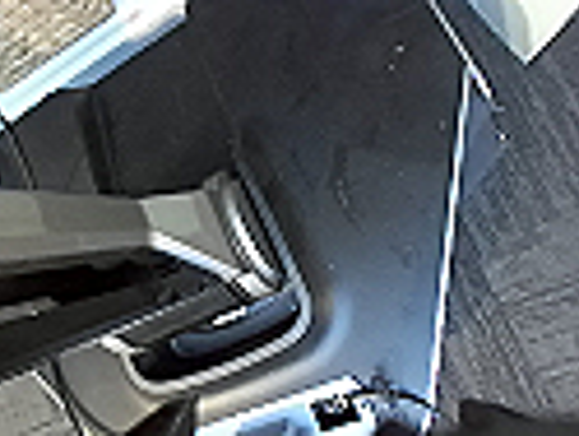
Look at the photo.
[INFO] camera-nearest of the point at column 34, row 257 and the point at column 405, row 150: The point at column 34, row 257
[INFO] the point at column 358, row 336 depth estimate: 38.4 centimetres
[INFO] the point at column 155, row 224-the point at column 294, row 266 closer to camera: The point at column 155, row 224
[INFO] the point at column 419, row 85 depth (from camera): 39.4 centimetres
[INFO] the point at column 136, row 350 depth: 41.3 centimetres
